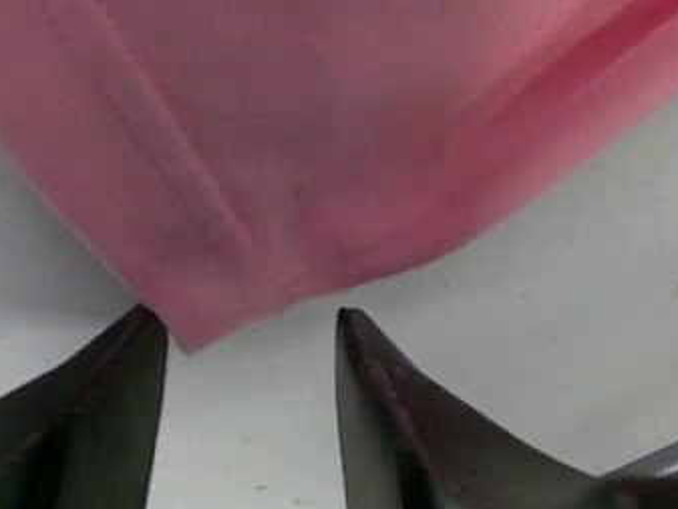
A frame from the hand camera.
Depth reading at the spot at (x=530, y=429)? Reply in plain English.
22.6 centimeters.
What's the camera depth reading for the spot at (x=423, y=413)? Reply in plain English.
Looks like 9.4 centimeters.
Tell me the distance from the viewpoint to the spot at (x=566, y=115). Reply in plain English.
The spot at (x=566, y=115) sits about 13.2 centimeters away.
